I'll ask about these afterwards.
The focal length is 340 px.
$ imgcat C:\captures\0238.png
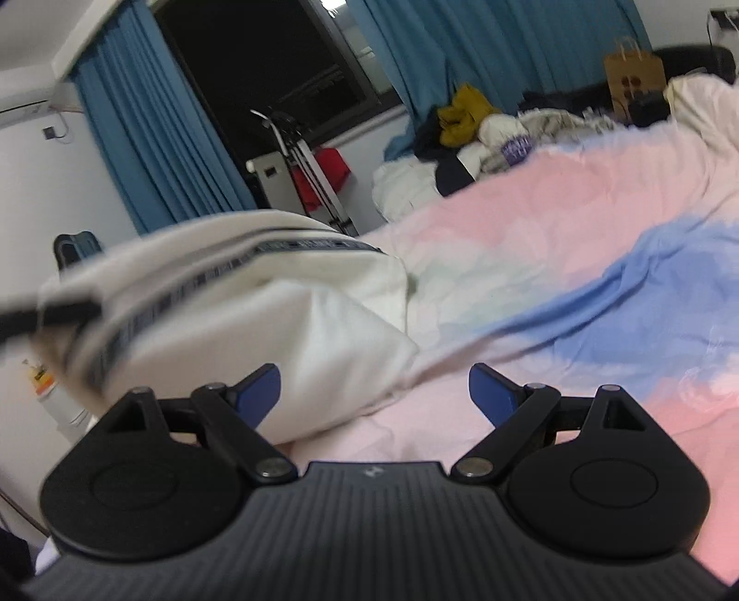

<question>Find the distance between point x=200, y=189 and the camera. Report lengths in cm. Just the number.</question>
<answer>176</answer>
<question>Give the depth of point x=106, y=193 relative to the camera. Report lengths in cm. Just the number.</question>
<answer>170</answer>
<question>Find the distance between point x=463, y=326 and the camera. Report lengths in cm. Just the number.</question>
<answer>35</answer>
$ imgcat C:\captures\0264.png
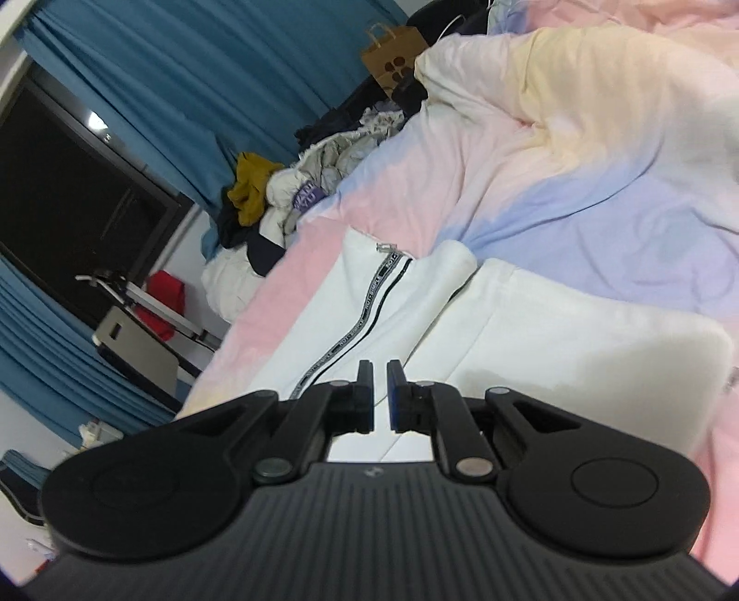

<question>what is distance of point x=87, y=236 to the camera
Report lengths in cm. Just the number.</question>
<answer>137</answer>
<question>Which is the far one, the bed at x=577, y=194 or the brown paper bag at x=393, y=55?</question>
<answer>brown paper bag</answer>
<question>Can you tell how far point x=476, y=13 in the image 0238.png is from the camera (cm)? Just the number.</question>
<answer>114</answer>
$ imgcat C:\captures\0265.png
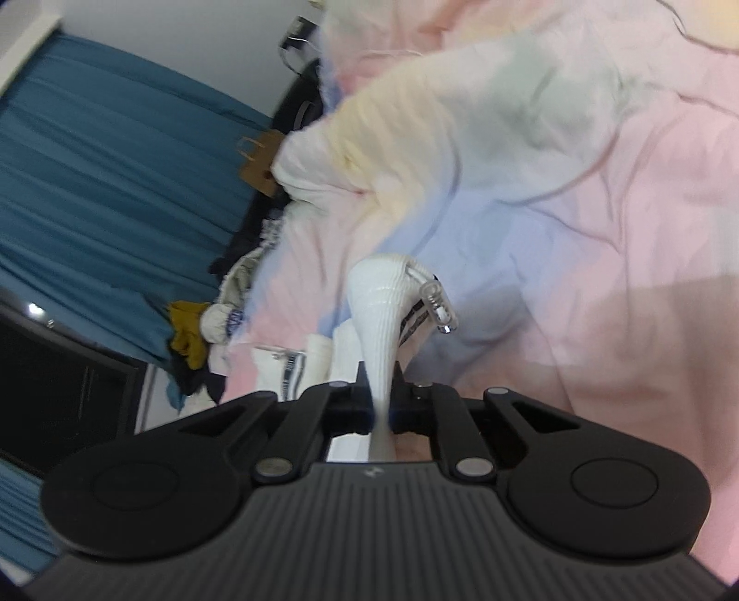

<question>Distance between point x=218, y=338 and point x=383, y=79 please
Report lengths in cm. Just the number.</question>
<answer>104</answer>
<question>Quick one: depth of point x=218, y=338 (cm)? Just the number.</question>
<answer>112</answer>
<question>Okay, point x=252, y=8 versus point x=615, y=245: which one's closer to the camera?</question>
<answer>point x=615, y=245</answer>
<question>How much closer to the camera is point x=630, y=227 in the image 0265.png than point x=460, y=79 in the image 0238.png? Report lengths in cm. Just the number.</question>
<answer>117</answer>
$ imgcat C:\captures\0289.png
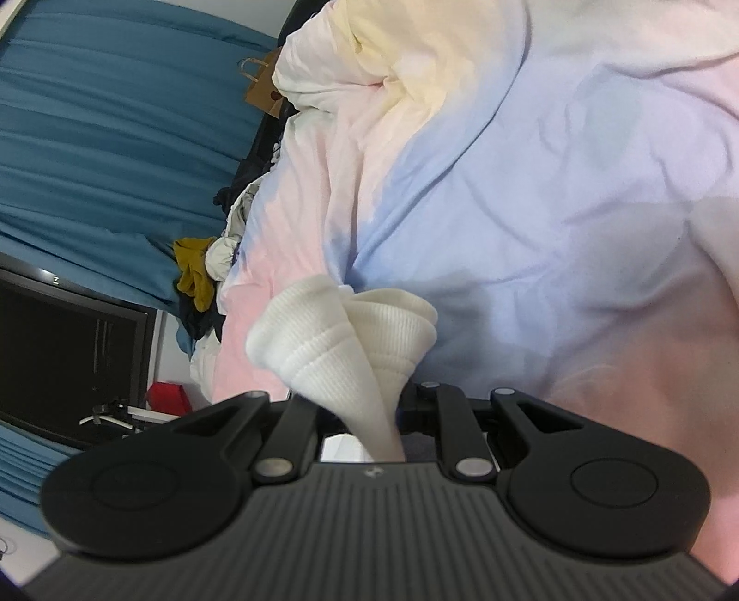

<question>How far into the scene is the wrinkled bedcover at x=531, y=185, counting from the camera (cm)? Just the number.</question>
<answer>16</answer>
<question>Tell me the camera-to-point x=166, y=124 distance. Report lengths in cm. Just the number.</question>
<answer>123</answer>
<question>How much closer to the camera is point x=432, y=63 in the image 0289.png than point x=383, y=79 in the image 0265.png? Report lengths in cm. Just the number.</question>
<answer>10</answer>
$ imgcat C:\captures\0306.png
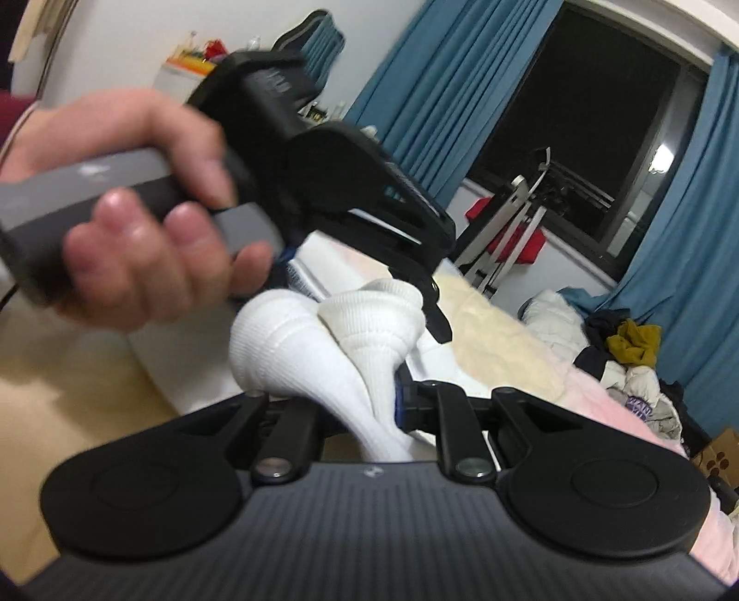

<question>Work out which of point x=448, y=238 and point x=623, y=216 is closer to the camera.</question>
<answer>point x=448, y=238</answer>
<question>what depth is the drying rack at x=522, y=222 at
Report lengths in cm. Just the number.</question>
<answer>141</answer>
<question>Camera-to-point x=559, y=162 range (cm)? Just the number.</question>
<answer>160</answer>
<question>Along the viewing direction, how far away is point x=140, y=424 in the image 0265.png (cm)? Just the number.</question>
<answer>137</answer>
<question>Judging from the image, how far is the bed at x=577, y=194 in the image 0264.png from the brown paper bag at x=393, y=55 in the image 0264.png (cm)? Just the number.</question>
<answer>129</answer>
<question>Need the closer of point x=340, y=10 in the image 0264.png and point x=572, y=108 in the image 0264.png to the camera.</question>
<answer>point x=572, y=108 in the image 0264.png</answer>
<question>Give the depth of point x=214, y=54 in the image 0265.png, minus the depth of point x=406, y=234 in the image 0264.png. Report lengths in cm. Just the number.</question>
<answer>87</answer>
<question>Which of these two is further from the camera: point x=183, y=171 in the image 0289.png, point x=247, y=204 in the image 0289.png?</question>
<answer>point x=183, y=171 in the image 0289.png</answer>
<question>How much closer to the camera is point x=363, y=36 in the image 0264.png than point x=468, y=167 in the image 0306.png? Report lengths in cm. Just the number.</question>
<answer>36</answer>
